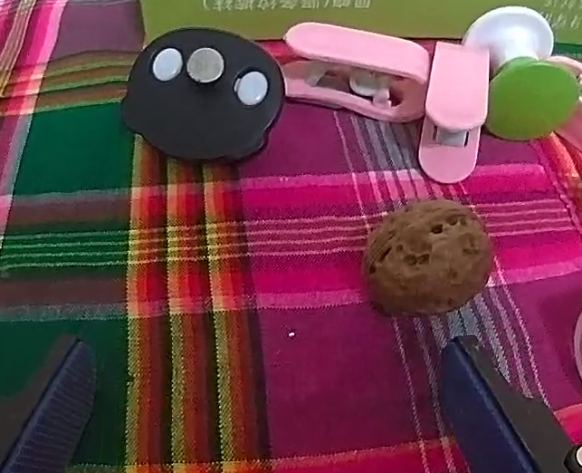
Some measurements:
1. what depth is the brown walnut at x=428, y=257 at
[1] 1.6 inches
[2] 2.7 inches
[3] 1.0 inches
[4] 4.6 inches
4
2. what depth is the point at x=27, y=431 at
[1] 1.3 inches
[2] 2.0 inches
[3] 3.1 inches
3
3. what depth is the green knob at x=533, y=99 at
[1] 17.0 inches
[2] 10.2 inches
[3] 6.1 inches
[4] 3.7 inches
3
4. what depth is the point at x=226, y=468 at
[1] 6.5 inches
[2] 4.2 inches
2
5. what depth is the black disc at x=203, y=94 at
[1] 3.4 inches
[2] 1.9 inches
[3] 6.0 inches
3
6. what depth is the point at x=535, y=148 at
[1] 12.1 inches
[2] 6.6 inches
2
